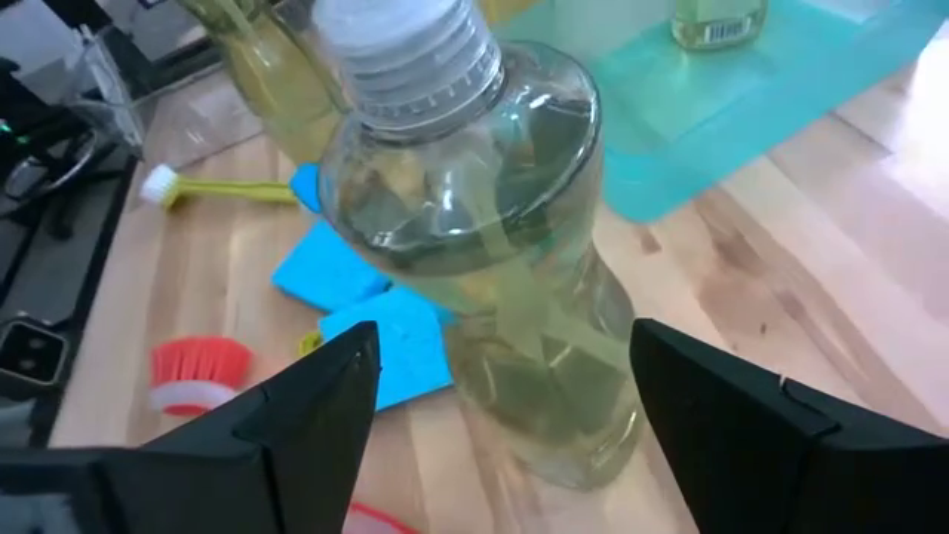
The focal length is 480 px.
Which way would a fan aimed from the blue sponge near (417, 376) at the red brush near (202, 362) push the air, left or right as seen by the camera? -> Left
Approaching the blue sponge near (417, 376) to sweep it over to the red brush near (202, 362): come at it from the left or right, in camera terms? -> Right
